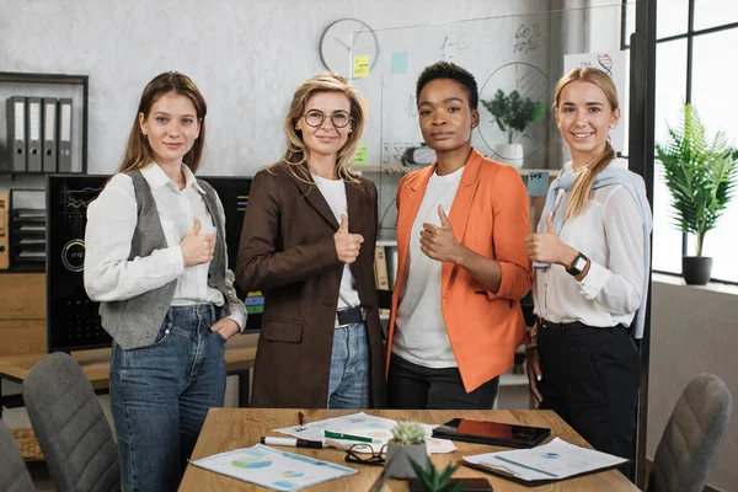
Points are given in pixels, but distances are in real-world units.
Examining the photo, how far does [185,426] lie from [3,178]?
3.12 meters

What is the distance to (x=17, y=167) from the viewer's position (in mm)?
4664

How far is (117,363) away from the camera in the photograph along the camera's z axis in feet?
7.31

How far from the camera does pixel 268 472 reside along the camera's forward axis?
1.62 m

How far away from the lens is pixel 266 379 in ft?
7.71

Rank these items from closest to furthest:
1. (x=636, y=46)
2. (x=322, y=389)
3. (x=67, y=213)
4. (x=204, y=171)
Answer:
(x=322, y=389), (x=636, y=46), (x=67, y=213), (x=204, y=171)

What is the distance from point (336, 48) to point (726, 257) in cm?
258

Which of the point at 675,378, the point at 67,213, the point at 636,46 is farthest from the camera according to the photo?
the point at 675,378

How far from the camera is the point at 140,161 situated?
2359 mm

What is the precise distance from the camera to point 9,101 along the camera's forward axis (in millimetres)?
4609

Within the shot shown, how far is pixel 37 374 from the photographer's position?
1803mm

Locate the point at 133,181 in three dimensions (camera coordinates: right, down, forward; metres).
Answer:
(-0.62, -0.17, 2.27)

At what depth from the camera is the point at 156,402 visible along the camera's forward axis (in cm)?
220

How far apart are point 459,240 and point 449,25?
1.71 meters

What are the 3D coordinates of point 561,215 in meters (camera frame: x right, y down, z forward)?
(0.55, -0.09, 2.46)

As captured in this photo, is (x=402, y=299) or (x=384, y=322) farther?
(x=384, y=322)

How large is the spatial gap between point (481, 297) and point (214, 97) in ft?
10.7

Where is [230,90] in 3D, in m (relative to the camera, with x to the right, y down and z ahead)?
(-0.84, -0.95, 5.23)

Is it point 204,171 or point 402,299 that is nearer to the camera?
point 402,299

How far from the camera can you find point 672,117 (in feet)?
15.8

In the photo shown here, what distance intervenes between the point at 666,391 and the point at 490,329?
237cm

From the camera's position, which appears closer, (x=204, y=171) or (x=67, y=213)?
(x=67, y=213)

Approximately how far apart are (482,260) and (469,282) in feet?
0.34
